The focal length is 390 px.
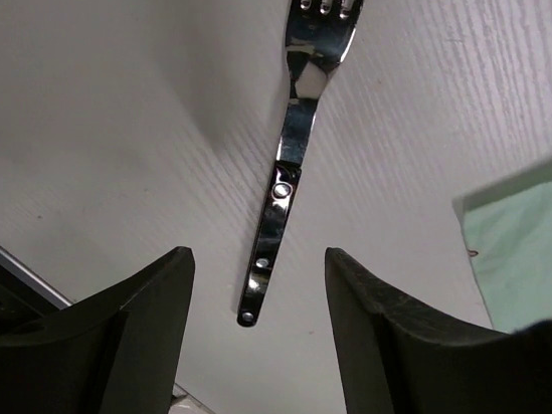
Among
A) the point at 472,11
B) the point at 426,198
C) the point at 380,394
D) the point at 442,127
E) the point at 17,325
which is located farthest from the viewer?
the point at 17,325

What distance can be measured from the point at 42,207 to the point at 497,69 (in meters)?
0.210

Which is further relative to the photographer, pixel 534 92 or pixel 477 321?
pixel 477 321

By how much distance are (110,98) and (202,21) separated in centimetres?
5.0

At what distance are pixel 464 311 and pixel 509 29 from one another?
0.154 meters

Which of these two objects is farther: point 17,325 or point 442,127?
point 17,325

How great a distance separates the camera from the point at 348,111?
0.158 m

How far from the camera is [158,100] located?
15.8 cm

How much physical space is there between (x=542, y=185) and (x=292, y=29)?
13.0 centimetres

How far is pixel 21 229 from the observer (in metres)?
0.202

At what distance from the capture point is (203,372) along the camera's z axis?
27.6 centimetres

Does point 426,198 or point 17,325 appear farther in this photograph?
point 17,325

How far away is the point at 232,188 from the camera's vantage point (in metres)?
0.182

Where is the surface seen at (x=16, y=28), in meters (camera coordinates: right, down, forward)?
(-0.096, -0.066, 0.143)

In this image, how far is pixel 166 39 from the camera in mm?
144

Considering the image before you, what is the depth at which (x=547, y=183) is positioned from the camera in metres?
0.174

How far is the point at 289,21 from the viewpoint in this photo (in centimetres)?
13.7

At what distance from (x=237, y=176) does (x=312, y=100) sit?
4.8cm

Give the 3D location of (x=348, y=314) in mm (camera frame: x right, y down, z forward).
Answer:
(19, 28, 104)

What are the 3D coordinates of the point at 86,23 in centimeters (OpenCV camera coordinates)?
(-6.9, -6.7, 14.2)

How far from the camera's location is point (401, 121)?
16.0cm

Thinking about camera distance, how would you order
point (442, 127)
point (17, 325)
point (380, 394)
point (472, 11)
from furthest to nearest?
point (17, 325) → point (442, 127) → point (472, 11) → point (380, 394)

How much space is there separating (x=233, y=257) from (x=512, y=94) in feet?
0.476
